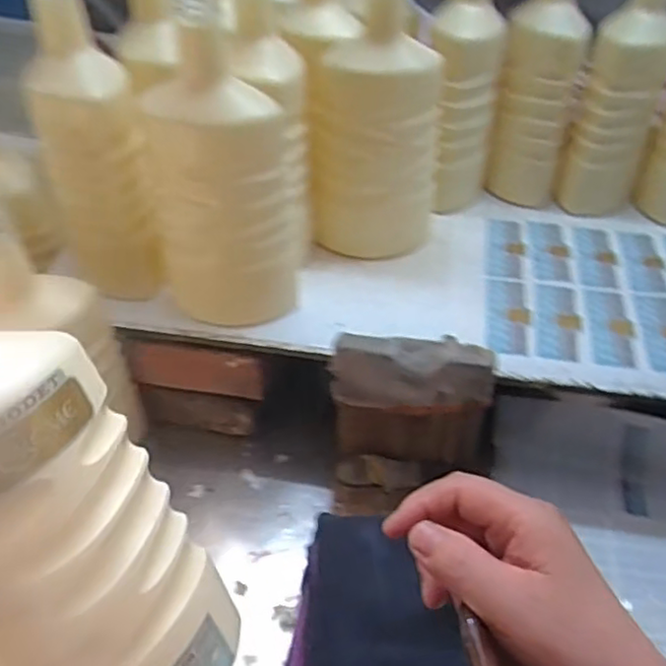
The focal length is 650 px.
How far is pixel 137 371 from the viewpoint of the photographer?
57.3 cm

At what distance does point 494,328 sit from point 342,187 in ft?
0.593

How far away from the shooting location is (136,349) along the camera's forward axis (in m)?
0.563

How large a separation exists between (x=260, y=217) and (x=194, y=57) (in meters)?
0.115

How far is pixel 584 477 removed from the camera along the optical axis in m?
0.565

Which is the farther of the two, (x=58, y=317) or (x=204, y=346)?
(x=204, y=346)

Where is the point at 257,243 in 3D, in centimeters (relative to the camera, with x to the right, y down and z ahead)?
(-5.6, -6.7, 49.4)

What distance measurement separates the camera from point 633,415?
54.1 centimetres

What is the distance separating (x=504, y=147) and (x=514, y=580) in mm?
478

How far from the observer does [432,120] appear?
0.543 m

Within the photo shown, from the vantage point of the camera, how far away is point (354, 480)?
0.553m

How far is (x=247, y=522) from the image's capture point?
1.829ft

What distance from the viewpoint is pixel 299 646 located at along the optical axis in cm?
44.3

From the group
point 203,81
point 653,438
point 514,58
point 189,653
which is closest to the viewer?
point 189,653

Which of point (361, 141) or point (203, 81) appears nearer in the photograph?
point (203, 81)

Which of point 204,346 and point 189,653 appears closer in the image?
point 189,653

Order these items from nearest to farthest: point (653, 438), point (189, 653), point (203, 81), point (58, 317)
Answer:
point (189, 653)
point (203, 81)
point (58, 317)
point (653, 438)

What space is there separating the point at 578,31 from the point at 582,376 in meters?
0.302

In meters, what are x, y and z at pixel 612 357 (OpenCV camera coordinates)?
(0.219, 0.019, 0.500)

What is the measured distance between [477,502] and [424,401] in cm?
19.4

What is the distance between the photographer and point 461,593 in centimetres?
28.6

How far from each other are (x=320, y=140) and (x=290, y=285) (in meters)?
0.126

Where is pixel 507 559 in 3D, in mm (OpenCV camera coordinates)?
(81, 104, 297)
